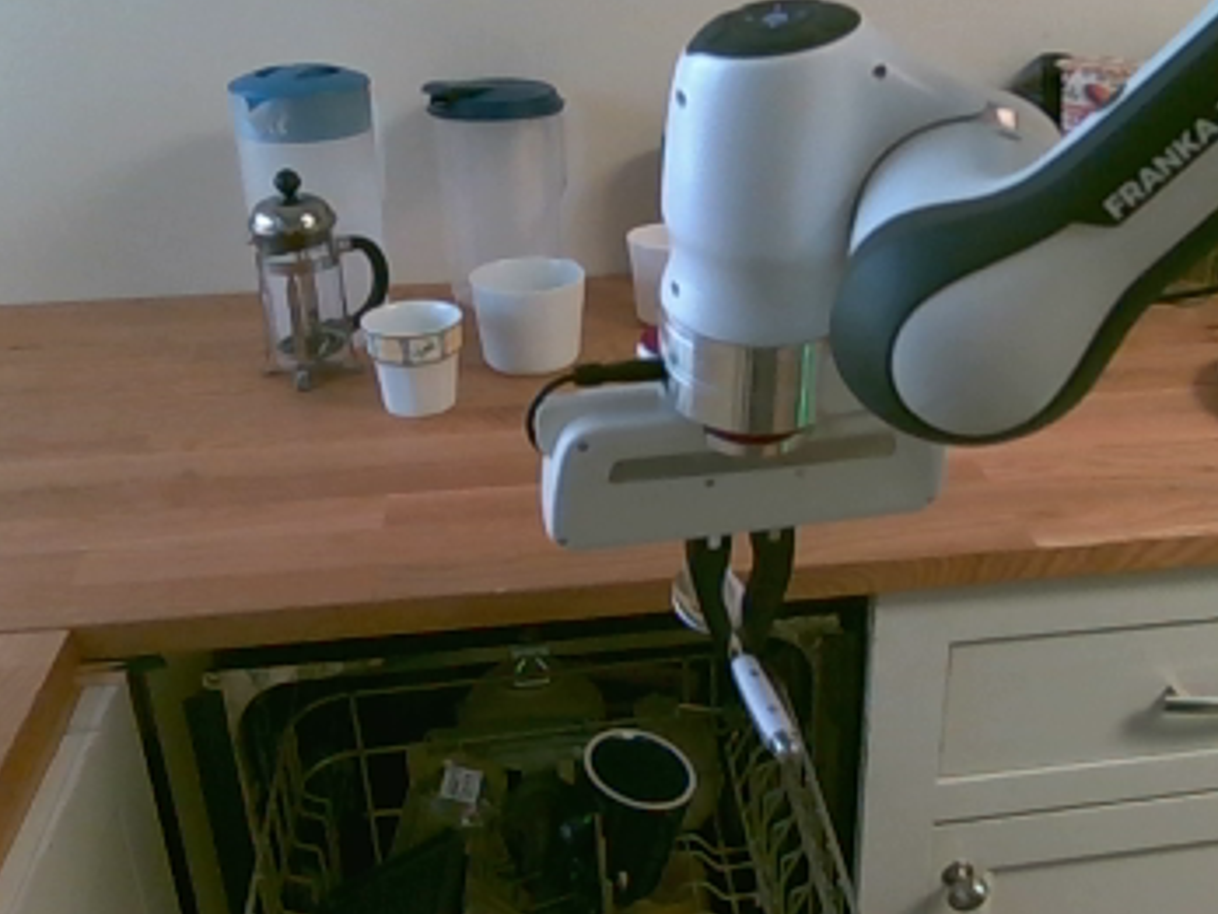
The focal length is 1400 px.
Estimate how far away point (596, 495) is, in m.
0.665
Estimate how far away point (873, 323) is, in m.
0.505
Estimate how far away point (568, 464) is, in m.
0.651
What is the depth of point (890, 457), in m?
0.687
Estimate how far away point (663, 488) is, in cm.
67.1
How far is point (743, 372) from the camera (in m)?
0.611
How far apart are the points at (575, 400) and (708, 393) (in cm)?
6.7
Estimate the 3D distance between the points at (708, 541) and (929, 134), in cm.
23.9
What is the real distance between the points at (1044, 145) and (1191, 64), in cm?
11.7
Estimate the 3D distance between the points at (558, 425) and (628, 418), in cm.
3.4
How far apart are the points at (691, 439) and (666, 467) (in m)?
0.020
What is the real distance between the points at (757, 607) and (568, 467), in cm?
14.7
